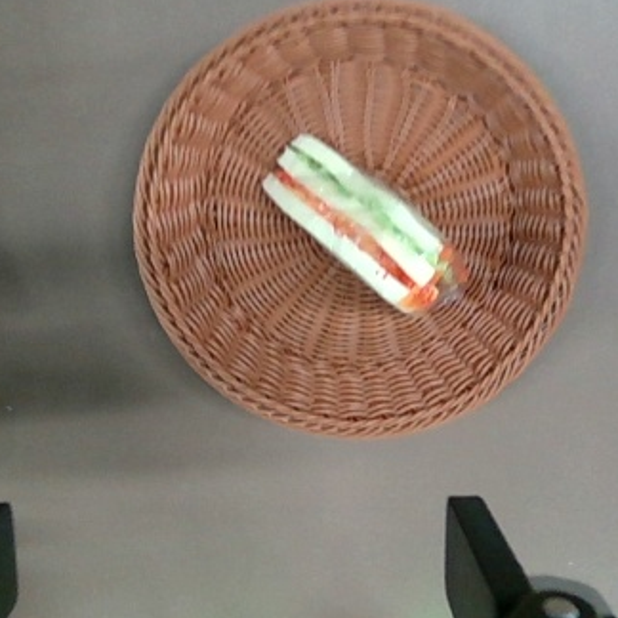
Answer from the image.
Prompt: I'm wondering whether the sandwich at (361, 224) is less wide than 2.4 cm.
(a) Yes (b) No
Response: (b) No

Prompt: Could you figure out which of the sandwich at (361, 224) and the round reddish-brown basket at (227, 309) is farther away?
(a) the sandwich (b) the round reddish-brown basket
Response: (b) the round reddish-brown basket

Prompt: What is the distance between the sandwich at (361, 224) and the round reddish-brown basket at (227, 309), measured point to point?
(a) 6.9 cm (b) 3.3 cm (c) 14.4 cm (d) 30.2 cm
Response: (c) 14.4 cm

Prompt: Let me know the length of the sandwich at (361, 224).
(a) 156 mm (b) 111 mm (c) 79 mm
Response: (a) 156 mm

